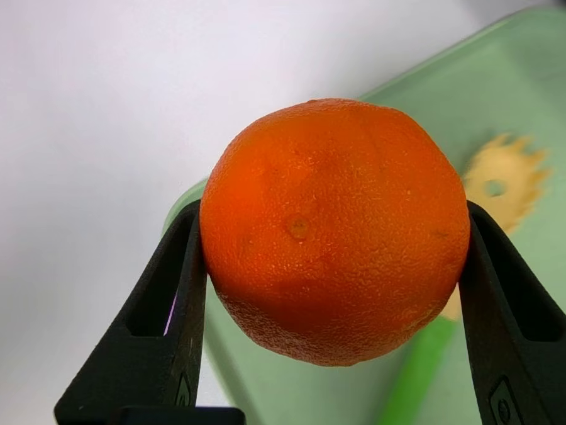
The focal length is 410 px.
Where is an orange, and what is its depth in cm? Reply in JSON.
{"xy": [334, 224], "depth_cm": 8.2}
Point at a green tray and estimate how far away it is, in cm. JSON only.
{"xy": [538, 80], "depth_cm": 22.9}
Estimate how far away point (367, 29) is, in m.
0.24
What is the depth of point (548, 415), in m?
0.07
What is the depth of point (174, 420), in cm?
5.9
